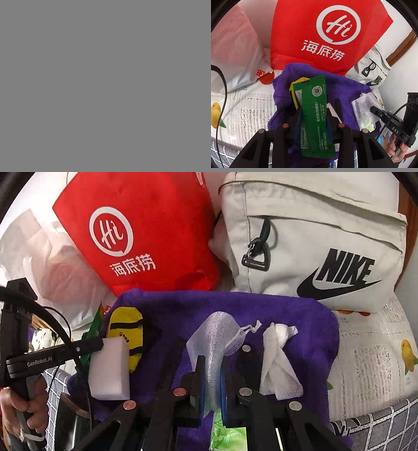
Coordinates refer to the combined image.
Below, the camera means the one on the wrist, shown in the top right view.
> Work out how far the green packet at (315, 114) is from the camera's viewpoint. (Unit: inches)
4.1 in
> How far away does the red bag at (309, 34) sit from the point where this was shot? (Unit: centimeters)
12.6 cm
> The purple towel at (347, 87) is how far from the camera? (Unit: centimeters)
26.1 cm
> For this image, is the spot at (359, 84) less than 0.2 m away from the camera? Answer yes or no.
No
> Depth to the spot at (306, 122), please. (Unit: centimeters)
10.7 cm
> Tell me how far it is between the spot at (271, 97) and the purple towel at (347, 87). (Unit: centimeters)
23.3 cm
